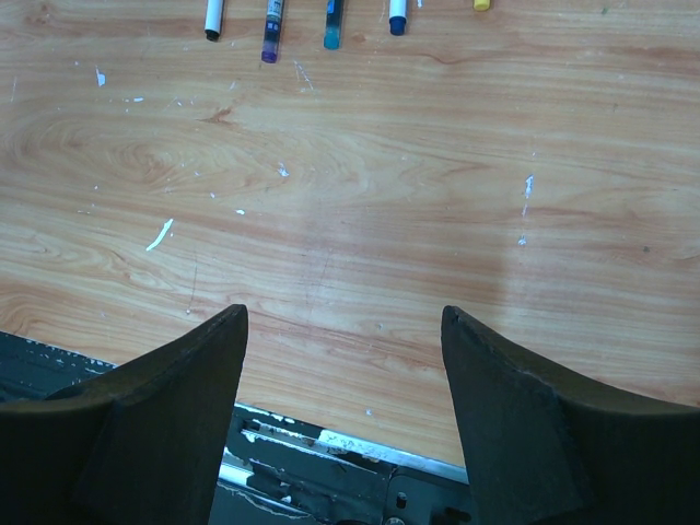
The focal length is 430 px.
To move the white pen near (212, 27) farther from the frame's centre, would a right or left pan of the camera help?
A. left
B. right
B
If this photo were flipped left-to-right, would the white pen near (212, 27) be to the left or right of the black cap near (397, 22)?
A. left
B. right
B
